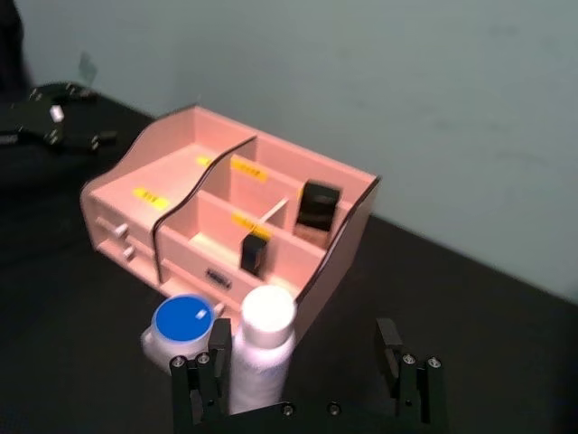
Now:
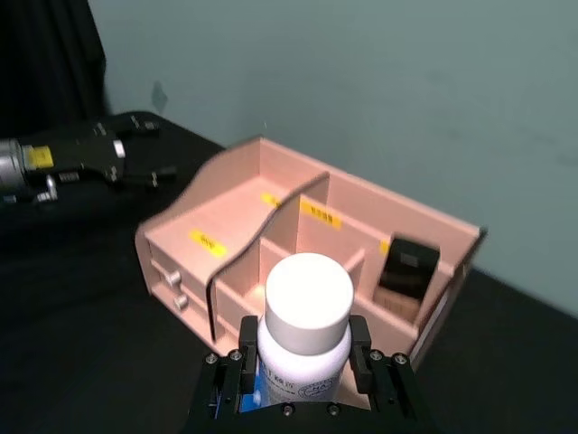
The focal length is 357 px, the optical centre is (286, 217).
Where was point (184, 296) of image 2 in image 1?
[131, 246]
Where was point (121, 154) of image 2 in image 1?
[59, 118]
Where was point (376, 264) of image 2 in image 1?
[294, 206]
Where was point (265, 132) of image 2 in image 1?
[200, 101]
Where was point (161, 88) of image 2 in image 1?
[89, 59]
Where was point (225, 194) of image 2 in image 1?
[164, 157]
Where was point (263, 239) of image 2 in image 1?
[200, 191]
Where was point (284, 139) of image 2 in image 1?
[218, 110]
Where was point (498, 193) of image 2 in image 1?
[397, 154]
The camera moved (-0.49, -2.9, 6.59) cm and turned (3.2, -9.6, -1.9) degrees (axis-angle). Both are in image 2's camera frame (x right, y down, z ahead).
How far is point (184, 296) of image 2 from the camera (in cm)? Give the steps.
Same point in image 1: (131, 246)
Lens distortion: small
Without the rotation = (131, 246) rotated by (-3.2, 9.6, 1.9) degrees = (196, 260)
Disparity in y = 260 − 296 = -36 px
Pixels from centre = 260 − 217 = 43 px
Depth = (focal length × move down − pixels from centre × move ahead) ÷ disparity = (357 × (-2.9) − 43 × 6.59) ÷ (-36) = (-1035.3 − 283.37) ÷ (-36) = -1318.67 ÷ (-36) = 36.6 cm
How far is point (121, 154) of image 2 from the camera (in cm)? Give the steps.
Same point in image 1: (59, 118)
Lens distortion: small
Without the rotation = (59, 118) rotated by (-3.2, 9.6, 1.9) degrees = (141, 141)
Disparity in x = 141 − 121 = 20 px
Pixels from centre = 141 − 286 = -145 px
Depth = (focal length × move right − pixels from centre × move ahead) ÷ disparity = (357 × (-0.49) − (-145) × 6.59) ÷ 20 = (-174.93 − (-955.55)) ÷ 20 = 780.62 ÷ 20 = 39.0 cm
